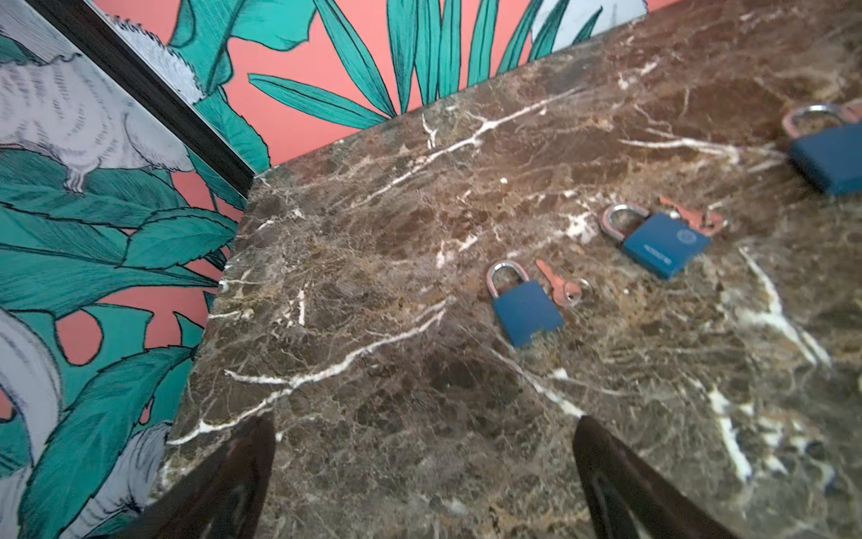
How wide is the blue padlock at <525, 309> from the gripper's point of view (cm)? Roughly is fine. About 4 centimeters across.
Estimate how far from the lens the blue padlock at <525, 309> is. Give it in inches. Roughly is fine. Depth: 8 inches.
